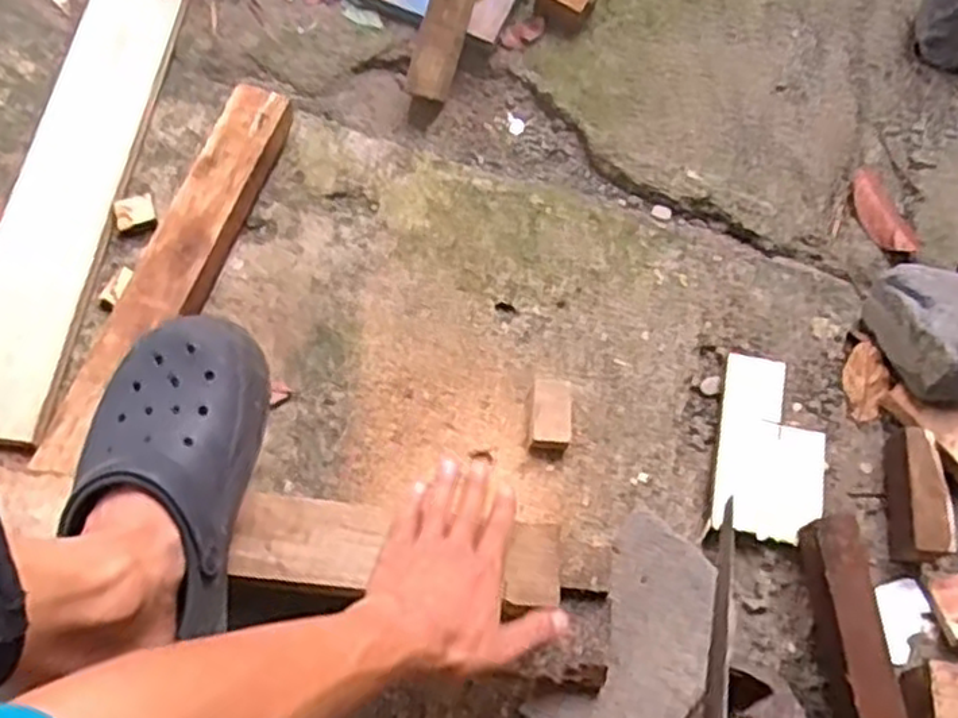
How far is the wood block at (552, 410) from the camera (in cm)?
83.1
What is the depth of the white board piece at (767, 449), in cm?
85.1
